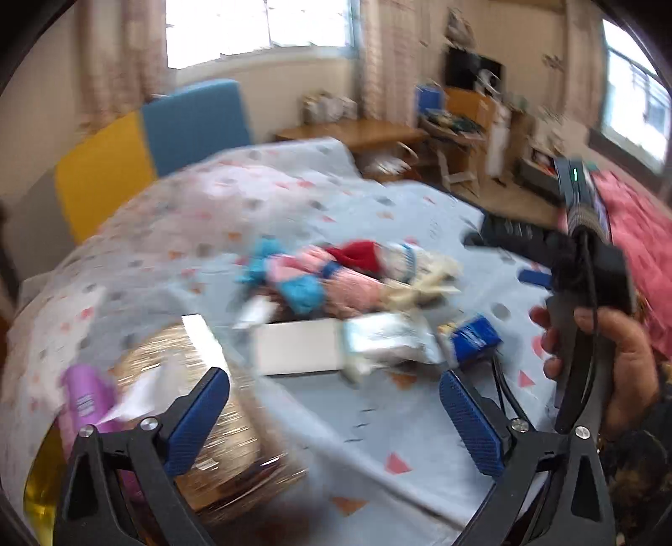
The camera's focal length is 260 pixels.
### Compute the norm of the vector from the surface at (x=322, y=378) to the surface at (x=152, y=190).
Close to 797 mm.

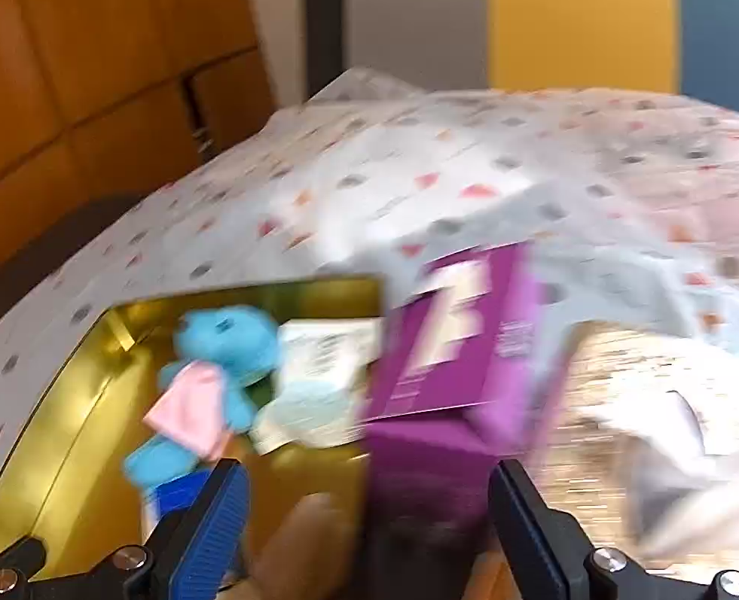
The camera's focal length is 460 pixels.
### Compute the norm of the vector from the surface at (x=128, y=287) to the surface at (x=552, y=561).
Close to 572 mm.

